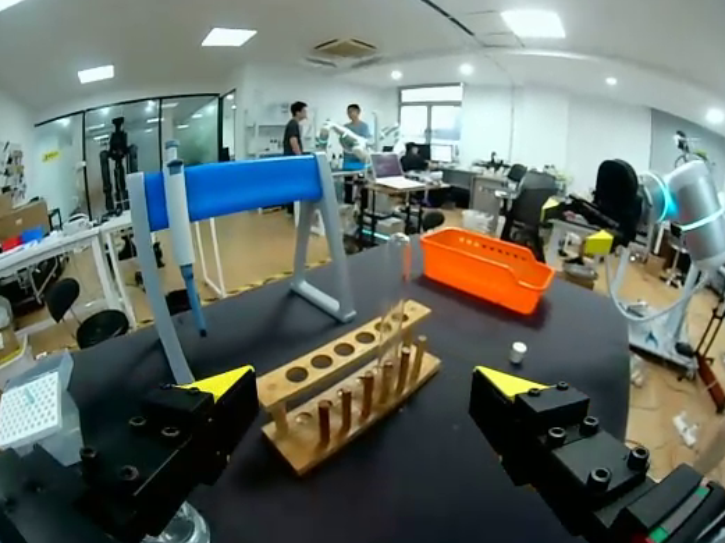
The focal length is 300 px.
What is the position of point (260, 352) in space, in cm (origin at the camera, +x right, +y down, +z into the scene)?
(-15.0, 12.1, 41.0)

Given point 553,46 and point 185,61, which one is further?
point 185,61

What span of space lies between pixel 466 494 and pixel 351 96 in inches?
243.31

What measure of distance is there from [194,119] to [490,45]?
525.6 cm

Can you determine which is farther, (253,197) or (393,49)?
(393,49)

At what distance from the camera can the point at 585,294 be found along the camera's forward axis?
0.596 meters

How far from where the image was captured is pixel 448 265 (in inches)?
23.96

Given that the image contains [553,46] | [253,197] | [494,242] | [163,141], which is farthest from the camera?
[163,141]

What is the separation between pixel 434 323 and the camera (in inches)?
19.56

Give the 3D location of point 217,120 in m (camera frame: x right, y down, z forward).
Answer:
(-2.912, -3.013, 4.862)

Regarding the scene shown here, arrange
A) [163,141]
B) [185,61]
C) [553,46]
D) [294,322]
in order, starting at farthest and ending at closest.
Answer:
[163,141] → [185,61] → [553,46] → [294,322]

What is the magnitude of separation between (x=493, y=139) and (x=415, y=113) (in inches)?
73.40

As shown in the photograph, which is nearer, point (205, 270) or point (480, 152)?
point (205, 270)

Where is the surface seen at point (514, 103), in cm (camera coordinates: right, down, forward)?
(270.8, -297.0, 414.5)

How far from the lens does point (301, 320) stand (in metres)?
0.495

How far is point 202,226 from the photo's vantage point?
376.8 centimetres

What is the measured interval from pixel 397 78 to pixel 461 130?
1650mm

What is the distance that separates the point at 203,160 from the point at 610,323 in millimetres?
6274

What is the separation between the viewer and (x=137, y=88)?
3374 mm

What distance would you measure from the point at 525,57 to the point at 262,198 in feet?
14.102

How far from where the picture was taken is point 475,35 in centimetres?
254.4

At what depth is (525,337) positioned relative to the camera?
0.452 meters

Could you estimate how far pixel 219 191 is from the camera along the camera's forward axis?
329 millimetres
